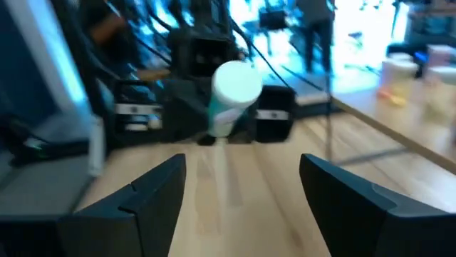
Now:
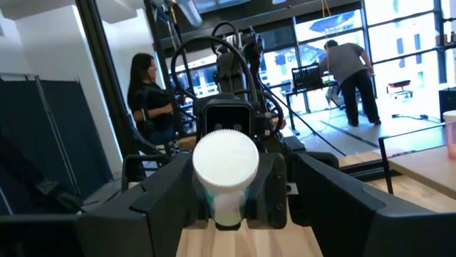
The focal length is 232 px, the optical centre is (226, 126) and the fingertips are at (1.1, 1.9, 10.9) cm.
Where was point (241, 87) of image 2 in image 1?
[211, 20]
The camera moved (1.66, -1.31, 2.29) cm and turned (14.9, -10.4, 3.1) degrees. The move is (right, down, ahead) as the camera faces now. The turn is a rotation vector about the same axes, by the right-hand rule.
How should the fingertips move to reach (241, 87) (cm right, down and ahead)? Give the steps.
In image 1: (211, 20)
Lens distortion: small
With the camera's turn undone = (211, 20) rotated by (-14.9, 10.4, -3.1) degrees = (249, 86)
Shift in x = 249 − 241 = 8 px, too small to triangulate
Estimated depth ≈ 36.2 cm
Right of the camera = (x − centre x) × depth / focal length = (241 − 226) × 36.2 / 232 = 2.3 cm
Down from the camera = (y − centre y) × depth / focal length = (87 − 126) × 36.2 / 232 = -6.1 cm
From the fingertips = (right, down, depth) − fingertips = (2.3, -6.1, 36.2) − (1.1, 1.9, 10.9) = (1.2, -8.0, 25.3) cm
Would closing now pinch that exact spot? no
